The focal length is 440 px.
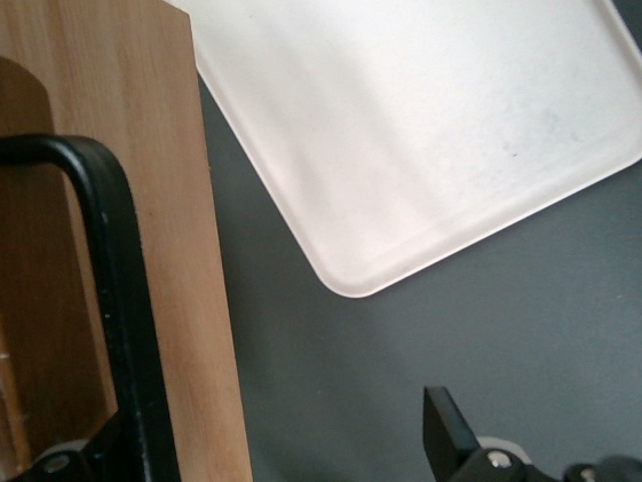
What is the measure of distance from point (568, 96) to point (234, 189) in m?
0.271

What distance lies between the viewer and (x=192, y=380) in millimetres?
185

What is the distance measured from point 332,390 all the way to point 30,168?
1.113 feet

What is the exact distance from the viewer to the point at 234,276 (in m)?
0.416

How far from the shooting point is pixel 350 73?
345 mm

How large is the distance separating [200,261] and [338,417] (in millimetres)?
273

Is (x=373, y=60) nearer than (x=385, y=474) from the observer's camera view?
Yes

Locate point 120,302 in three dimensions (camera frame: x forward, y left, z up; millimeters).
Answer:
(102, 47, -14)

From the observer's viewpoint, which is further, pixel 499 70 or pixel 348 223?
pixel 348 223

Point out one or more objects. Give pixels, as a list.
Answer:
- black wire handle (118,301)

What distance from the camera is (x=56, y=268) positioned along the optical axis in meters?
0.130

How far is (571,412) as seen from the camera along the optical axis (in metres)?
0.347

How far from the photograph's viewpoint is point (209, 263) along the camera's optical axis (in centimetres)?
20.6

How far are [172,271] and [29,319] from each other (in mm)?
62

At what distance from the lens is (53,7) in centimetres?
13.4

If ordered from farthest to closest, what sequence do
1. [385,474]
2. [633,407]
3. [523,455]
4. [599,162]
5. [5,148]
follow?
[385,474] > [523,455] > [633,407] > [599,162] > [5,148]

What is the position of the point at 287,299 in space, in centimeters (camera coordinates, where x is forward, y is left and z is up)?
(40.3, 3.0, -5.3)

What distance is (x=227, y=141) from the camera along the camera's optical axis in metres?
0.390
